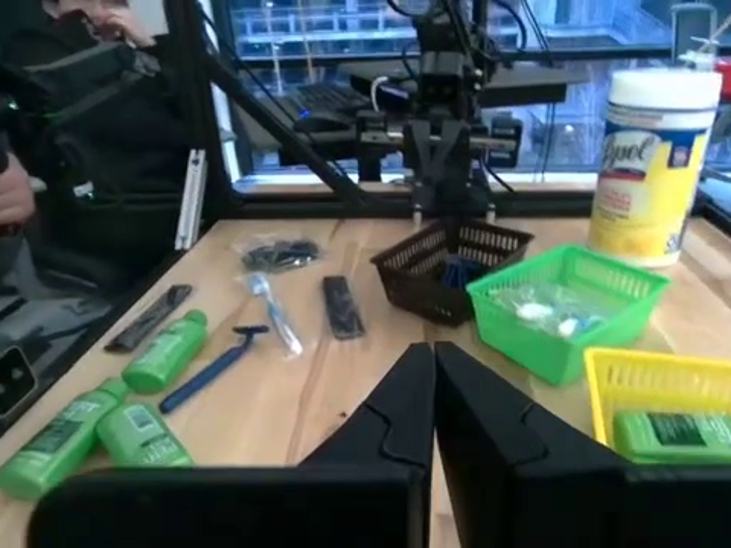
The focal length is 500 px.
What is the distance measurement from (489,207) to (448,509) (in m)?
0.502

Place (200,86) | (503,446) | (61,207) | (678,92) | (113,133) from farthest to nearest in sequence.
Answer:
(113,133), (61,207), (200,86), (678,92), (503,446)

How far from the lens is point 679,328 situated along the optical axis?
0.456 m

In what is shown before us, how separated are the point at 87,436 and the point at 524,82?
1.138m

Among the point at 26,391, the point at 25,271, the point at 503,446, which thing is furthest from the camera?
the point at 25,271

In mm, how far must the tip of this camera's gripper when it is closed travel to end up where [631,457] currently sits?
269

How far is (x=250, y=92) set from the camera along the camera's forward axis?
70.3cm

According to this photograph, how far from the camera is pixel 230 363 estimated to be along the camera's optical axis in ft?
1.455

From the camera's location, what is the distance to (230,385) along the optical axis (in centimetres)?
41.9

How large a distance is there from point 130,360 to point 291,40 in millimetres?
3328

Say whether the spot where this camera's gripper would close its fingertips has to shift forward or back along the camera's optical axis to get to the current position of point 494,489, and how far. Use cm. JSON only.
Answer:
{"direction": "back", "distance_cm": 4.5}

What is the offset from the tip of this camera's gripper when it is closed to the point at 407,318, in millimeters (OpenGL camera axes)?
(26, -26, -389)

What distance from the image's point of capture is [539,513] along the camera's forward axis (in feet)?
0.164

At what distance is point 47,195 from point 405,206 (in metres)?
0.583

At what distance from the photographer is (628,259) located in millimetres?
566

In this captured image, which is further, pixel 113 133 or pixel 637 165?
pixel 113 133

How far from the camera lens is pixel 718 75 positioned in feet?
1.630

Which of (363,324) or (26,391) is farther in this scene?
(363,324)

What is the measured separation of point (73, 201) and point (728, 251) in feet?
3.139

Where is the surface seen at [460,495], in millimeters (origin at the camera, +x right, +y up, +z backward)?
(16, -36, -81)

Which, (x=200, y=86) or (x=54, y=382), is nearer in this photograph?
(x=54, y=382)

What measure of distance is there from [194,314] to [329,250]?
22.1 cm

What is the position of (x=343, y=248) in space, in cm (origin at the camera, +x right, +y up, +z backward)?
(-2.8, 3.3, -65.9)

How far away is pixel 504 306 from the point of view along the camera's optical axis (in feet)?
1.316

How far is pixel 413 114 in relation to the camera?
539mm

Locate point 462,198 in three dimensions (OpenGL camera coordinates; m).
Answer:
(0.139, 0.107, -0.704)

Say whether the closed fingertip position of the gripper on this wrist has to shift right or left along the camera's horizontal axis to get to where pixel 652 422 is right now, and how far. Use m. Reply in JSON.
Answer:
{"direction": "right", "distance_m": 0.172}
